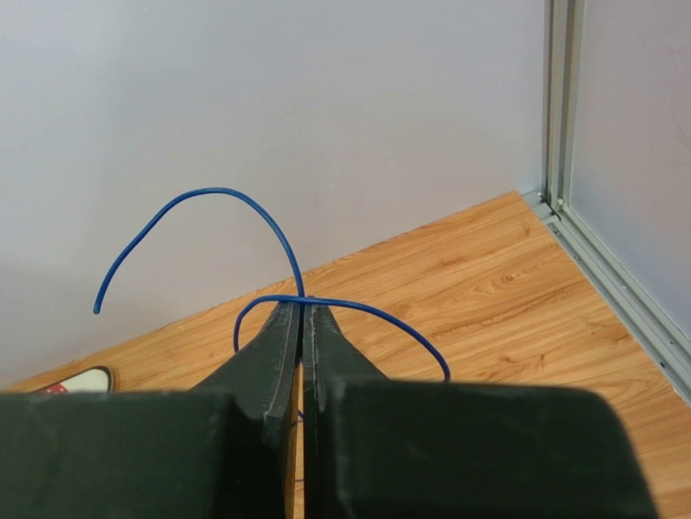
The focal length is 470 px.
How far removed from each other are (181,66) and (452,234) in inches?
18.21

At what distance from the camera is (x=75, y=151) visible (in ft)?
1.763

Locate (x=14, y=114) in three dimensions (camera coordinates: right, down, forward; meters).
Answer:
(-0.377, -0.165, 0.489)

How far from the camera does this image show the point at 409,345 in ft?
2.124

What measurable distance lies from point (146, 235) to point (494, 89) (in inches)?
20.48

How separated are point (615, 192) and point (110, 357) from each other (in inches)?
32.37

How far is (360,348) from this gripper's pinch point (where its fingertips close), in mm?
531

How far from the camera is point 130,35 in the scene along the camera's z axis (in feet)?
1.533

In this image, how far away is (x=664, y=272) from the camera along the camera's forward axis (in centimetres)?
58.9

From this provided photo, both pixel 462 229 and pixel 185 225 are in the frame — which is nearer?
pixel 185 225

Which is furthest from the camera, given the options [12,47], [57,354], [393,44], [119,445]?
[57,354]

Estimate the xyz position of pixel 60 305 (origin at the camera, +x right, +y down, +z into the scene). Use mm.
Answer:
(-461, 74, 706)

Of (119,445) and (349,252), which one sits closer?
(119,445)

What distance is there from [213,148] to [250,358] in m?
0.535

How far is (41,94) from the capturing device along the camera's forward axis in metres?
0.482

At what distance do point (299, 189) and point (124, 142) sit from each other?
0.240 meters

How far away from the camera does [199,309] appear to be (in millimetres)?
790

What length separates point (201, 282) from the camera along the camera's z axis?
2.446 feet

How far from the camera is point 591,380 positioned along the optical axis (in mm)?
558

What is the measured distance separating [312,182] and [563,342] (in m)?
0.383

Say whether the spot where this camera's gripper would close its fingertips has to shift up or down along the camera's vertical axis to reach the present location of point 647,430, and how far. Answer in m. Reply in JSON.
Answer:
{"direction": "down", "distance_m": 0.162}

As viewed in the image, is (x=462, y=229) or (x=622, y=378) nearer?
(x=622, y=378)

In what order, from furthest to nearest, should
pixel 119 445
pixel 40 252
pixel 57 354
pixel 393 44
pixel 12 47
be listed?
pixel 57 354 → pixel 40 252 → pixel 393 44 → pixel 12 47 → pixel 119 445

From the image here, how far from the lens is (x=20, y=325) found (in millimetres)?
716

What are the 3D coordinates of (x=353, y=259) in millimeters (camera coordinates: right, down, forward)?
(11, 0, 772)

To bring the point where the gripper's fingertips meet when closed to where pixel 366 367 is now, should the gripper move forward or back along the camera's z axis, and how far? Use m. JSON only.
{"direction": "back", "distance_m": 0.057}

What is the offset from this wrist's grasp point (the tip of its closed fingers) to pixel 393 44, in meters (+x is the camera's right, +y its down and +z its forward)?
(0.071, -0.268, 0.399)
